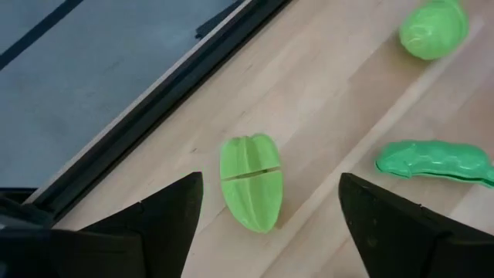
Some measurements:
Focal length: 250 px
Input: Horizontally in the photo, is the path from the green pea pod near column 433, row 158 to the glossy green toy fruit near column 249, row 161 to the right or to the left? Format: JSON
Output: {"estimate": "left"}
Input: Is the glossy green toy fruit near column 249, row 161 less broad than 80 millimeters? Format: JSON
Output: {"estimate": true}
